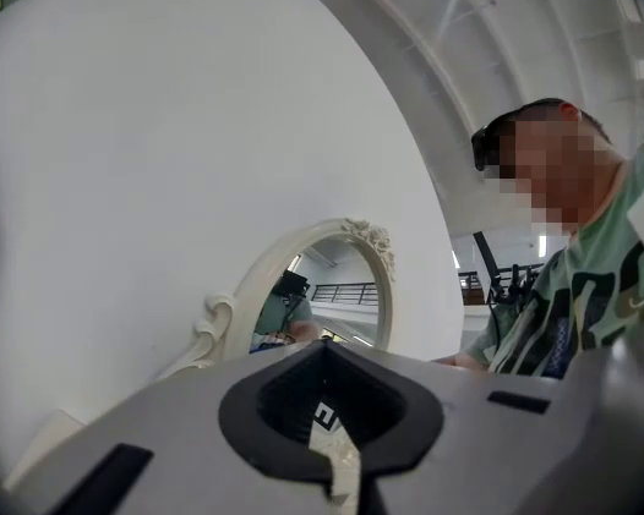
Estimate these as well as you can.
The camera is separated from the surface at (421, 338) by 0.816 metres.
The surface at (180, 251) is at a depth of 0.298 metres.
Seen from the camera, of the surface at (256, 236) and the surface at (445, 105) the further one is the surface at (445, 105).
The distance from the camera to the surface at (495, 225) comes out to 4.159 metres.
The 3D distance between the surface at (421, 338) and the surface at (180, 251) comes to 1.008 metres.
